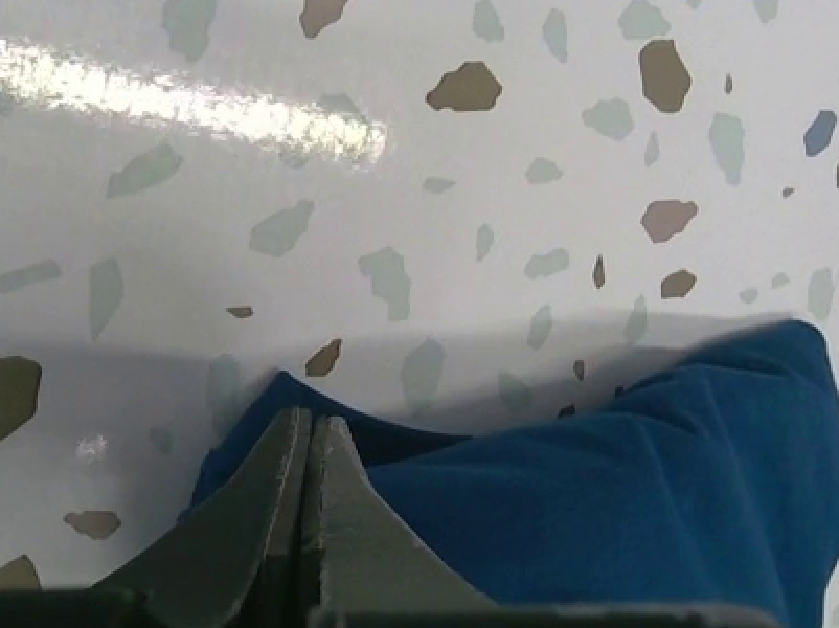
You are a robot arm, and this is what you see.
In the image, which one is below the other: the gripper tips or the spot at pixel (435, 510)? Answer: the spot at pixel (435, 510)
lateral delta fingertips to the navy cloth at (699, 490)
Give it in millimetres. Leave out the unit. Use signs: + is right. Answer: 87
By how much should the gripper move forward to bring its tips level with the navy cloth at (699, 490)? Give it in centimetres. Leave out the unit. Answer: 0.9
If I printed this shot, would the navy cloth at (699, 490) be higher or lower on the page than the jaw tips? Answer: lower
